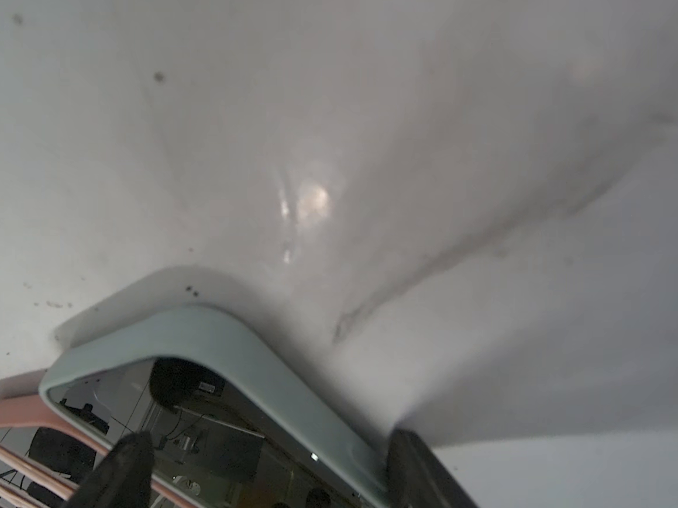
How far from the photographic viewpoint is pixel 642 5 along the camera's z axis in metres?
0.04

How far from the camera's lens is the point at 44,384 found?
88 millimetres

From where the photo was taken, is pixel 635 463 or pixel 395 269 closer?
pixel 395 269

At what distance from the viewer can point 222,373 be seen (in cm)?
6.8

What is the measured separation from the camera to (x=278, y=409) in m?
0.07

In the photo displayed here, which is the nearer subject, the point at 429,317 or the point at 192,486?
the point at 429,317

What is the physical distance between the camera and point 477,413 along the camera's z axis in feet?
0.28

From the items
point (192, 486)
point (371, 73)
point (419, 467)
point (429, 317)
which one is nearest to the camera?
point (371, 73)

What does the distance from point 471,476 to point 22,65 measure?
0.385 feet

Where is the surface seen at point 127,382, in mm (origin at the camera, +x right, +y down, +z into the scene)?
(-48, 27, 84)

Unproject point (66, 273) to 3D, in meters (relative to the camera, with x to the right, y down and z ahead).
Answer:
(-0.058, 0.004, 0.075)

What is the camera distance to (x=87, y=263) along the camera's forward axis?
0.07 m

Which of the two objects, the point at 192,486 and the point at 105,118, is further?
the point at 192,486

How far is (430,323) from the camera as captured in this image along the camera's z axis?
70mm

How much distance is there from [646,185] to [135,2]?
6.1 cm

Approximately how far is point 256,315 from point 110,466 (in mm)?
42

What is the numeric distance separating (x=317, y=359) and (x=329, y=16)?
0.195 feet

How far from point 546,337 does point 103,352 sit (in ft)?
0.28

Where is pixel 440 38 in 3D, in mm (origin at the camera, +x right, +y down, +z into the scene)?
(10, -21, 42)

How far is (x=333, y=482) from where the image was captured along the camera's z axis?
0.319ft

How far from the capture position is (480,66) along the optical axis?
4.3 cm

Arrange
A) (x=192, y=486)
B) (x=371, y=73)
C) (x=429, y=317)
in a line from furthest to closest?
(x=192, y=486)
(x=429, y=317)
(x=371, y=73)

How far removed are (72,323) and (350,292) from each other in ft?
0.23
